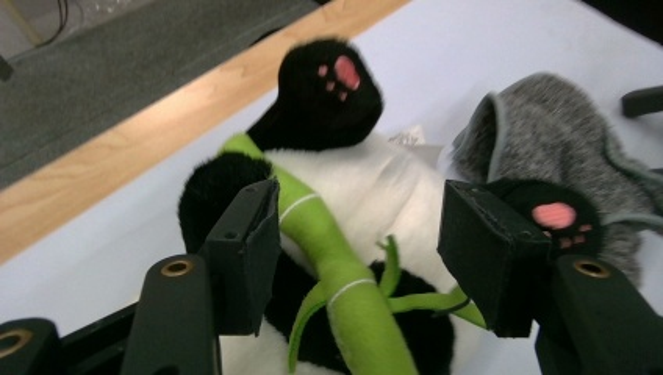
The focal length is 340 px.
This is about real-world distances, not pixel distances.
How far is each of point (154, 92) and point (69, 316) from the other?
1.116 meters

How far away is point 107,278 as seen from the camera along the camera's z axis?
21.3 cm

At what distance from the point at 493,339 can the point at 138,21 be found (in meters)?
1.541

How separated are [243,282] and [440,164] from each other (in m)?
0.227

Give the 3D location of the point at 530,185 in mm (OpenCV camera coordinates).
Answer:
(85, -1, 144)

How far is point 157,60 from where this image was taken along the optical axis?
1.206 m

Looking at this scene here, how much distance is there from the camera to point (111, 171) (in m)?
0.269

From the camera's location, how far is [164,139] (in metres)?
0.285

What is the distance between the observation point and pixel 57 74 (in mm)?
1144

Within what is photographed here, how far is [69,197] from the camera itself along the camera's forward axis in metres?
0.256

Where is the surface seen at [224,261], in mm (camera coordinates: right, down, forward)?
(-22, 15, 69)

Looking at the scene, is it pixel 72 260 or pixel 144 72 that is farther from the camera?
pixel 144 72

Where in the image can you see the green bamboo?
[329, 258]

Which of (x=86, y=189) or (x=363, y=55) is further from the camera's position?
(x=363, y=55)

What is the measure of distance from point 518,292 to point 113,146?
1.013ft

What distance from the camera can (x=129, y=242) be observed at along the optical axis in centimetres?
22.4

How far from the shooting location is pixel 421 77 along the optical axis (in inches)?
12.25

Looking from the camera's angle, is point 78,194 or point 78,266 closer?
point 78,266
